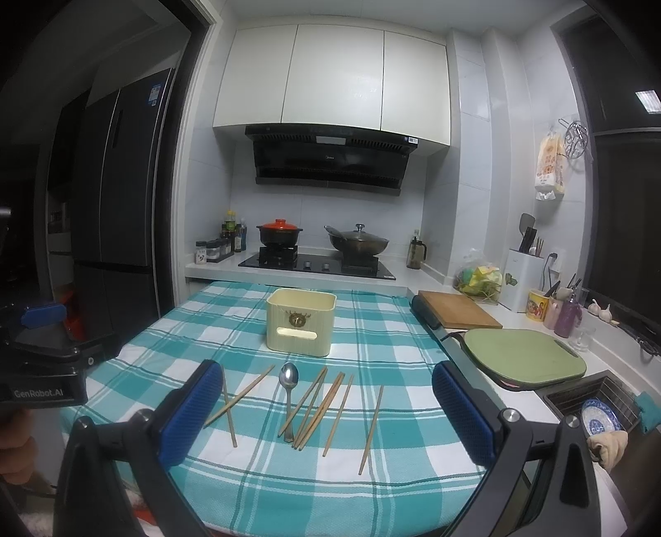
The depth of the point at (x=163, y=308) is one hundred six centimetres.
The distance between the lens and the point at (x=437, y=265) is one hundred twenty-six centimetres.
In camera coordinates, the point at (x=250, y=431) has a depth of thirty-five centimetres.
Looking at the point at (x=227, y=433) and the point at (x=420, y=224), the one further back is the point at (x=420, y=224).
